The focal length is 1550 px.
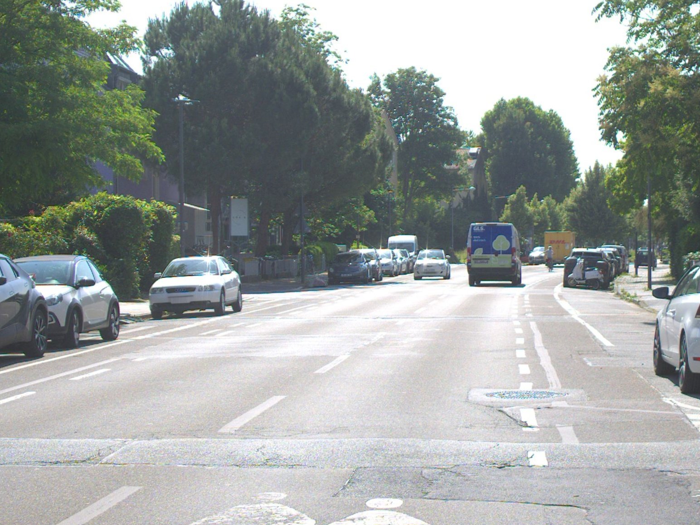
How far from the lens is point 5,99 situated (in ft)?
116

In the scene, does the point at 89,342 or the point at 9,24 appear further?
the point at 9,24

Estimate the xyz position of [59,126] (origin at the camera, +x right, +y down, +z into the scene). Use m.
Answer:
(-6.57, -3.05, 35.23)

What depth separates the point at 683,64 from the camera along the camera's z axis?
35.1 metres

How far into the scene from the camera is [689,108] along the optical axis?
1313 inches

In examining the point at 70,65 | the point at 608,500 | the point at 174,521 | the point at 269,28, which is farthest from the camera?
the point at 269,28

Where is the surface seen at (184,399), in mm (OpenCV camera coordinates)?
(-1645, 1351, 15450)

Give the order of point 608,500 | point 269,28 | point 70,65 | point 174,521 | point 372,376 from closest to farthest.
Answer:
1. point 174,521
2. point 608,500
3. point 372,376
4. point 70,65
5. point 269,28

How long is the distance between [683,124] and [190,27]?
38.0 meters

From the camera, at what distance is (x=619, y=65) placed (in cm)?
3805

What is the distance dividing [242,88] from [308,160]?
4.09m

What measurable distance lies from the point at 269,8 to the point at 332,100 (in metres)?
6.57

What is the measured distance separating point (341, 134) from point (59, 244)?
31442 mm

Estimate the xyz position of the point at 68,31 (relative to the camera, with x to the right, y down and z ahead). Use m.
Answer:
(-6.73, -5.51, 37.29)

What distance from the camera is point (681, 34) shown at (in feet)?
123

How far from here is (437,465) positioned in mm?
10635

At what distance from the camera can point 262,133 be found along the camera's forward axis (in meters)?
65.3

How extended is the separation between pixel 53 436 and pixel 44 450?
807mm

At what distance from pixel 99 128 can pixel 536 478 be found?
27838 millimetres

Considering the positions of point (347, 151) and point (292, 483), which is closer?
point (292, 483)

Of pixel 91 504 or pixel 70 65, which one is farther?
pixel 70 65

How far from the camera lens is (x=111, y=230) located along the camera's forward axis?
48.1 m

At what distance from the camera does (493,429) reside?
1277 cm
